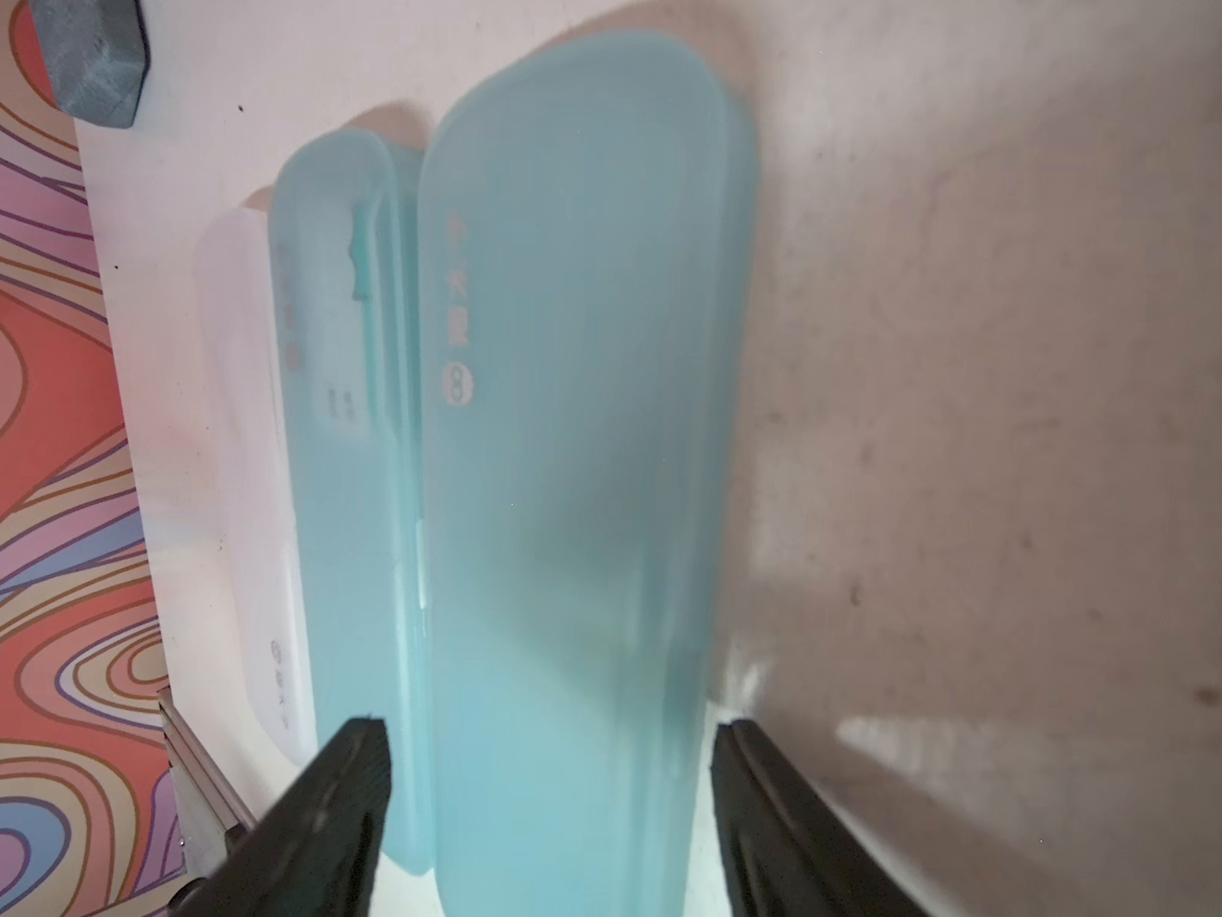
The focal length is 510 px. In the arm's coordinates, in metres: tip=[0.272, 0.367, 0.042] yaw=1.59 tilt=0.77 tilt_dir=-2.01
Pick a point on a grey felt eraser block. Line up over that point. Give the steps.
Grey felt eraser block: pixel (92, 40)
Going straight down, the gripper lands at: (628, 695)
Gap right in the picture: about -0.309 m
Gap up in the picture: about 0.219 m
Picture right, in the arm's axes = (cos(yaw), sin(yaw)) = (cos(1.59), sin(1.59)) = (-0.019, 1.000)
Picture up, in the arm's axes = (-sin(yaw), cos(yaw)) = (-1.000, -0.019)
Move = gap right * picture right + gap up * picture up = -0.309 * (-0.019, 1.000) + 0.219 * (-1.000, -0.019) = (-0.213, -0.313) m
Target = tip + move = (0.272, 0.367) + (-0.213, -0.313) = (0.059, 0.054) m
Length of the move = sqrt((-0.213)^2 + (-0.313)^2) = 0.379 m
Lined up already (within 0.02 m)? 0.379 >= 0.02, so no
